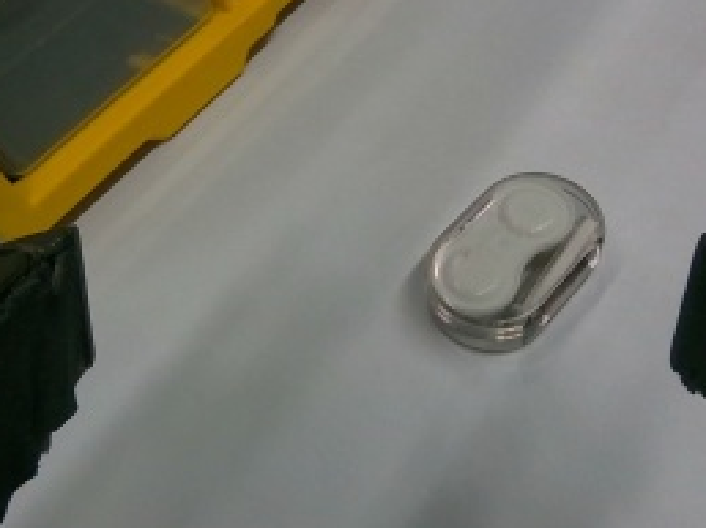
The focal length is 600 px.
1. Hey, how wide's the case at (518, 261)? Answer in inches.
Best guess: 1.6 inches.
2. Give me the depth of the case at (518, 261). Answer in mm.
Roughly 183 millimeters.
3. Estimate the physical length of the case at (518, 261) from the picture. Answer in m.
0.065 meters end to end.
